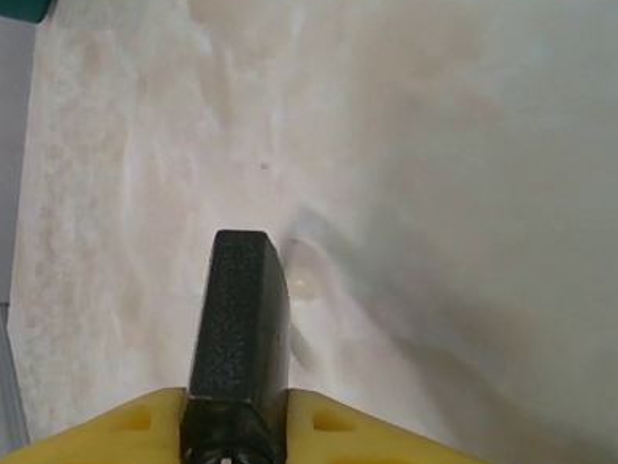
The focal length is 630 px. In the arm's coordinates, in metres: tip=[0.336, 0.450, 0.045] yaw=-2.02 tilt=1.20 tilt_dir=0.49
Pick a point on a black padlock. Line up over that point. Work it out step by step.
Black padlock: at (244, 327)
Where the gripper would land: (392, 404)
Gap right in the picture ~ 0.015 m, ignoring height (the point only appears left of the landing spot because of the viewpoint)
Gap up in the picture ~ 0.016 m
Picture right, in the arm's axes = (cos(yaw), sin(yaw)) = (cos(-2.02), sin(-2.02)) = (-0.434, -0.901)
Picture up, in the arm's axes = (-sin(yaw), cos(yaw)) = (0.901, -0.434)
Move = gap right * picture right + gap up * picture up = 0.015 * (-0.434, -0.901) + 0.016 * (0.901, -0.434) = (0.008, -0.020) m
Target = tip + move = (0.336, 0.450) + (0.008, -0.020) = (0.344, 0.430) m
Length of the move = sqrt(0.008**2 + (-0.020)**2) = 0.022 m
Lined up to begin with (within 0.02 m)? 0.022 >= 0.02, so no
